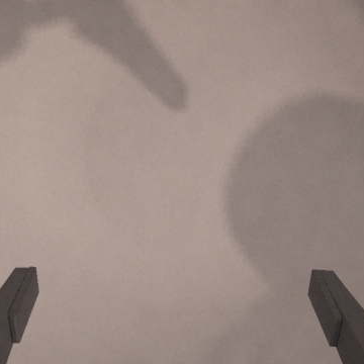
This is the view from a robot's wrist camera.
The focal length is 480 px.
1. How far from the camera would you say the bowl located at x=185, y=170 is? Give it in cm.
18.4 cm
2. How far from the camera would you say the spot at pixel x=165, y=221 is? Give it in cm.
19.3 cm
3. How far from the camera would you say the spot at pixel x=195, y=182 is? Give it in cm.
18.6 cm
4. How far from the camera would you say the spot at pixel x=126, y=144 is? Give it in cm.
18.0 cm
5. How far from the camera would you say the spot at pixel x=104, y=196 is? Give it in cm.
18.9 cm
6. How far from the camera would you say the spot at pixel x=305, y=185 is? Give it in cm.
18.5 cm
